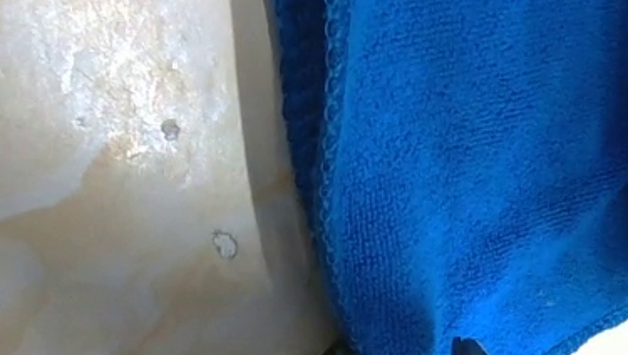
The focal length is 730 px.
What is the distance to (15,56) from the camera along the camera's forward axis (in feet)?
0.319

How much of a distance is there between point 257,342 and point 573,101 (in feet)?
0.283

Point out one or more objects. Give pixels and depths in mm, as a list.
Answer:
- blue towel (519, 81): 146 mm

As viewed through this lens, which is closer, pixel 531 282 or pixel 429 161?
pixel 429 161

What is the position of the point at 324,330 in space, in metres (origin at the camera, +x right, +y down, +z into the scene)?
(0.002, 0.031, 0.143)

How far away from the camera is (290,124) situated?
122mm

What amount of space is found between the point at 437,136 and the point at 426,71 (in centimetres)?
1.3

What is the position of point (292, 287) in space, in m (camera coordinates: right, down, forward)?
(-0.004, 0.021, 0.135)

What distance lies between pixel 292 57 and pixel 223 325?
48 millimetres

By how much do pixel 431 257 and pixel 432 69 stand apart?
0.038 meters

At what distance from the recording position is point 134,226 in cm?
11.3

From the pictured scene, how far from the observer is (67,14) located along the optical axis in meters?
0.099

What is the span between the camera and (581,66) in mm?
156

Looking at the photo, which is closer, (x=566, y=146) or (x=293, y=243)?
(x=293, y=243)

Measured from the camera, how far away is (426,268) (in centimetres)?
14.5

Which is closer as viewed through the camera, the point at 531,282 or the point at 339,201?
the point at 339,201

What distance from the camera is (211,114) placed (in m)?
0.115

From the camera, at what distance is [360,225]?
0.132 metres
